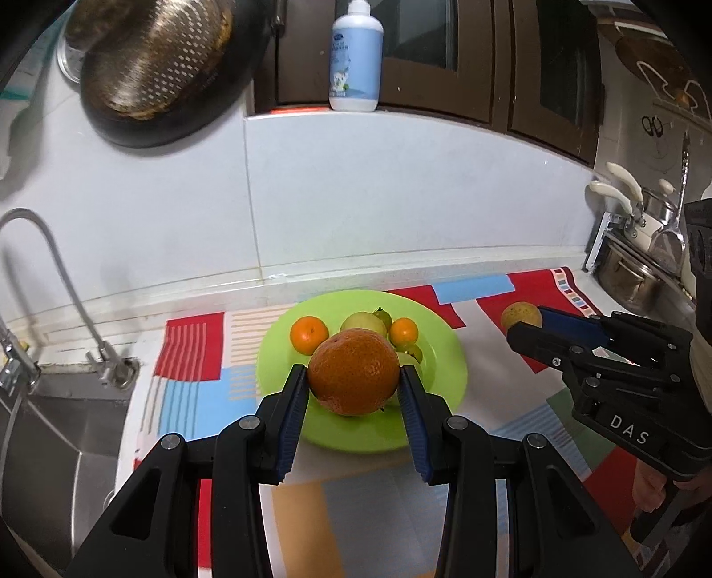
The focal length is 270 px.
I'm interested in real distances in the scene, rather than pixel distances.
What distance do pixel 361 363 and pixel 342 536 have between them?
0.516 ft

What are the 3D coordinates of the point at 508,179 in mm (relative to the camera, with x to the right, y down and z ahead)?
(239, -188, 339)

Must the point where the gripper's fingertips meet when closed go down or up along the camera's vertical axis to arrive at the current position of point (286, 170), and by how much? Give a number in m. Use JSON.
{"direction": "up", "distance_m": 0.180}

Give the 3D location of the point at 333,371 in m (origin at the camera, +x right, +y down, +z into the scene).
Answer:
(-0.008, 0.027, 0.103)

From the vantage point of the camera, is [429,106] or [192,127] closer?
[192,127]

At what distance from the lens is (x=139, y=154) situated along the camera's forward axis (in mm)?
200

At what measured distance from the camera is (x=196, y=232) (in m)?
0.280

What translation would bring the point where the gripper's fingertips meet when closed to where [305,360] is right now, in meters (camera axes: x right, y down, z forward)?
(-0.050, 0.027, 0.151)

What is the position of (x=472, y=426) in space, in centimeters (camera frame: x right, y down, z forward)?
(3.8, 3.9, 7.4)

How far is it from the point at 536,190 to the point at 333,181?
347mm

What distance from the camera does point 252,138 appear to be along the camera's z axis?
237mm

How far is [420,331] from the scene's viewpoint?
0.314 meters

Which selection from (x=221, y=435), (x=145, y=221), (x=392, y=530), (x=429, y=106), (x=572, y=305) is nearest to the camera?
(x=221, y=435)

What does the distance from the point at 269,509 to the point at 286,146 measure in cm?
34.2

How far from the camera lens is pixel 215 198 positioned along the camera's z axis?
0.867 ft

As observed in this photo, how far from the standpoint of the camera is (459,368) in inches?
10.36

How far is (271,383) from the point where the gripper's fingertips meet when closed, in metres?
0.144

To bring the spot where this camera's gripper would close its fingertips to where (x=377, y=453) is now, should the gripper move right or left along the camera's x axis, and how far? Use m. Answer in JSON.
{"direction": "right", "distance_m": 0.021}

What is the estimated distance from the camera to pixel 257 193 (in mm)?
277

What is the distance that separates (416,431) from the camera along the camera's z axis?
0.083 m

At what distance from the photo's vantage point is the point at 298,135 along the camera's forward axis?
249 mm

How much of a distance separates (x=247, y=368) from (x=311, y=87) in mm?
352

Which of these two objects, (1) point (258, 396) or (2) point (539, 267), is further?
(2) point (539, 267)

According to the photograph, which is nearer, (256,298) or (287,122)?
(287,122)

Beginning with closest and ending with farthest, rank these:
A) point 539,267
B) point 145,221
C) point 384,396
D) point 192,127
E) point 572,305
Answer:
point 384,396
point 192,127
point 145,221
point 572,305
point 539,267

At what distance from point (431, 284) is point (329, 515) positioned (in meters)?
0.329

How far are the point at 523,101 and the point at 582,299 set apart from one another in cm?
39.1
